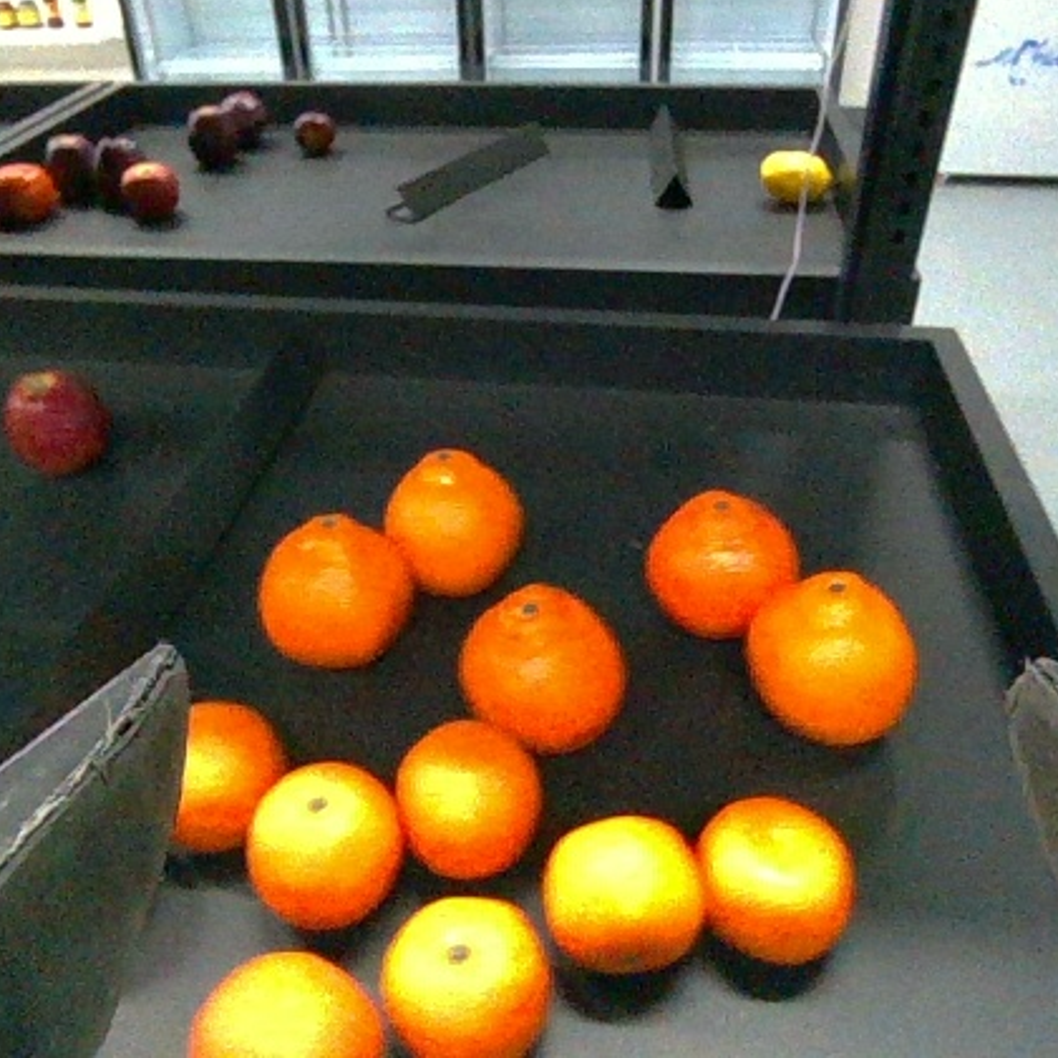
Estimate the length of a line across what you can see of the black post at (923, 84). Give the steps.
Real span ≈ 6.4 cm
Edge pixels: (877, 74), (954, 91)
Apparent span = √((954 − 877)² + (91 − 74)²) = 79 px
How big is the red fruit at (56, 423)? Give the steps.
Real span ≈ 9.0 cm
Edge pixels: (56, 371), (56, 474)
Apparent span = 474 − 371 = 103 px
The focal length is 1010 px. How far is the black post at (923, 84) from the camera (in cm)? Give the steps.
Depth = focal length × real span / apparent span = 1010 × 6.4 / 79 = 81.8 cm
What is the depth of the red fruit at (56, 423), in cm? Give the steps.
Depth = focal length × real span / apparent span = 1010 × 9.0 / 103 = 88.3 cm
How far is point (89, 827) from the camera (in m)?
0.08
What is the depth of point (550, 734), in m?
0.55
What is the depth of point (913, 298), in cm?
92.5
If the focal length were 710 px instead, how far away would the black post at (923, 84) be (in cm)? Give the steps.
Depth = focal length × real span / apparent span = 710 × 6.4 / 79 = 57.5 cm
